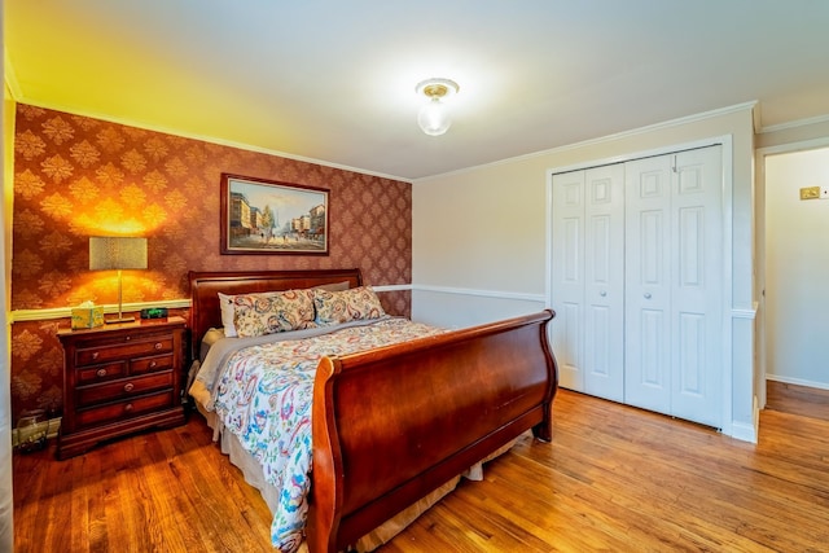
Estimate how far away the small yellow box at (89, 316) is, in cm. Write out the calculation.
Opposite edges: (70, 318), (104, 318)
Real size ≈ 21.8 cm
Size in the image = 104 - 70 = 34 px
Focal length ≈ 380 px
Depth = focal length · real size / size in the image = 380 · 21.8 / 34 = 243.6 cm
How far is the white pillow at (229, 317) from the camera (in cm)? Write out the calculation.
Opposite edges: (226, 294), (228, 337)
Real size ≈ 33.8 cm
Size in the image = √((228 - 226)² + (337 - 294)²) = 43 px
Depth = focal length · real size / size in the image = 380 · 33.8 / 43 = 298.7 cm
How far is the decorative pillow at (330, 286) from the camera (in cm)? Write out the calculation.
Opposite edges: (312, 288), (349, 283)
Real size ≈ 39.3 cm
Size in the image = √((349 - 312)² + (288 - 283)²) = 37 px
Depth = focal length · real size / size in the image = 380 · 39.3 / 37 = 403.6 cm
